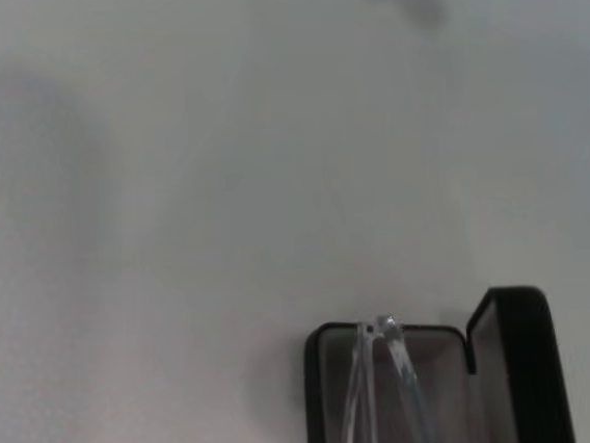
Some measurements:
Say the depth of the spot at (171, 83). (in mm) 283 millimetres
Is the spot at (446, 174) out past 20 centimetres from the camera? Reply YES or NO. YES
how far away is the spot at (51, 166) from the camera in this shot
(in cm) 24.7 centimetres
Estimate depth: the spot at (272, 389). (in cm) 24.4 centimetres
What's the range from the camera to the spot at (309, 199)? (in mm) 281 millimetres
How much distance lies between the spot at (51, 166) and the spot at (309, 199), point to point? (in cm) 10.7 centimetres
